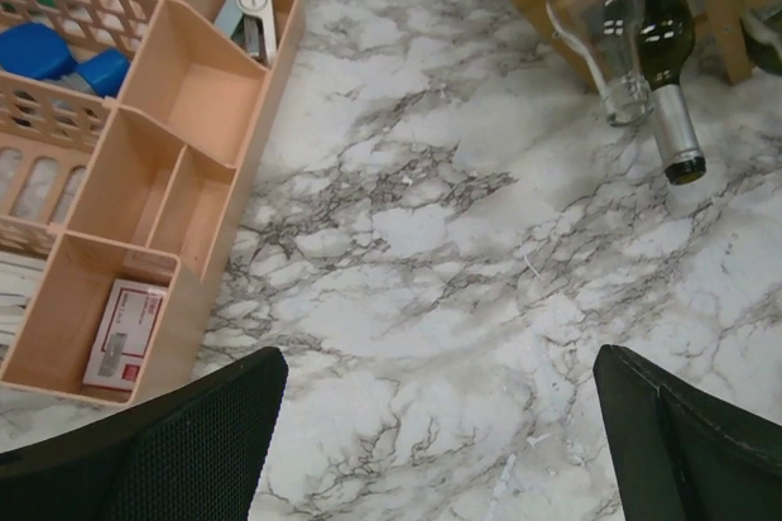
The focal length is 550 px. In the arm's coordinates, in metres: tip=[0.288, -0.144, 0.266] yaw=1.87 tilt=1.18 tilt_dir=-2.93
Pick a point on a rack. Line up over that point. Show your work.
Rack: pixel (143, 156)
Spot straight below the gripper: (375, 417)
Offset right in the picture ≈ -0.159 m
Offset up in the picture ≈ 0.160 m
Picture right, in the arm's axes = (cos(yaw), sin(yaw)) = (cos(1.87), sin(1.87)) = (-0.295, 0.956)
Picture up, in the arm's axes = (-sin(yaw), cos(yaw)) = (-0.956, -0.295)
Move = offset right · picture right + offset up · picture up = -0.159 · (-0.295, 0.956) + 0.160 · (-0.956, -0.295) = (-0.106, -0.199) m
Target = tip + move = (0.288, -0.144) + (-0.106, -0.199) = (0.182, -0.343) m
Length of the move = √((-0.106)² + (-0.199)²) = 0.225 m
Lined up already (within 0.02 m)? 0.225 ≥ 0.02, so no
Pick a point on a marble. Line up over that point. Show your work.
Marble: pixel (474, 240)
Spot straight below the gripper: (375, 417)
Offset right in the picture ≈ 0.072 m
Offset up in the picture ≈ 0.138 m
Picture right, in the arm's axes = (cos(yaw), sin(yaw)) = (cos(1.87), sin(1.87)) = (-0.295, 0.956)
Picture up, in the arm's axes = (-sin(yaw), cos(yaw)) = (-0.956, -0.295)
Move = offset right · picture right + offset up · picture up = 0.072 · (-0.295, 0.956) + 0.138 · (-0.956, -0.295) = (-0.153, 0.028) m
Target = tip + move = (0.288, -0.144) + (-0.153, 0.028) = (0.135, -0.116) m
Length of the move = √((-0.153)² + 0.028²) = 0.156 m
Lined up already (within 0.02 m)? 0.156 ≥ 0.02, so no
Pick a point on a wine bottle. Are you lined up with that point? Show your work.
Wine bottle: pixel (778, 25)
Spot straight below the gripper: (375, 417)
Offset right in the picture ≈ 0.260 m
Offset up in the picture ≈ 0.262 m
Picture right, in the arm's axes = (cos(yaw), sin(yaw)) = (cos(1.87), sin(1.87)) = (-0.295, 0.956)
Picture up, in the arm's axes = (-sin(yaw), cos(yaw)) = (-0.956, -0.295)
Move = offset right · picture right + offset up · picture up = 0.260 · (-0.295, 0.956) + 0.262 · (-0.956, -0.295) = (-0.327, 0.171) m
Target = tip + move = (0.288, -0.144) + (-0.327, 0.171) = (-0.039, 0.027) m
Length of the move = √((-0.327)² + 0.171²) = 0.369 m
Lined up (within 0.02 m)? 0.369 ≥ 0.02, so no
